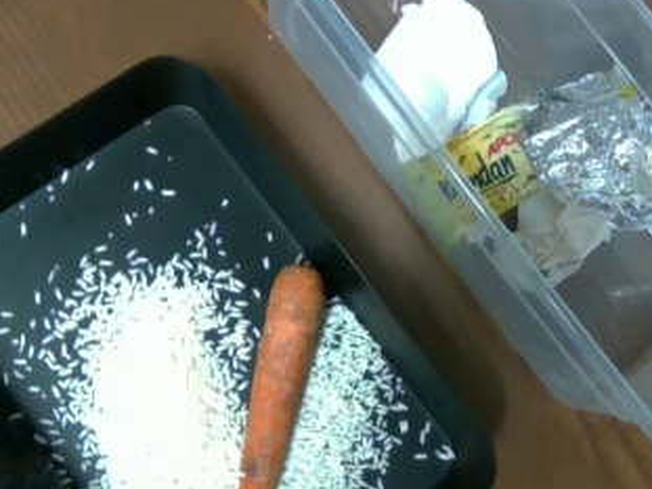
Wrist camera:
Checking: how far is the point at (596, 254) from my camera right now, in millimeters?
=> 391
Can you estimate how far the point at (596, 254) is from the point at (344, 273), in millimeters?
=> 155
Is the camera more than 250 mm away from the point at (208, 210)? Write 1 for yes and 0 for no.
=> 1
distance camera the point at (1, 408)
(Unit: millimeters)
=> 341
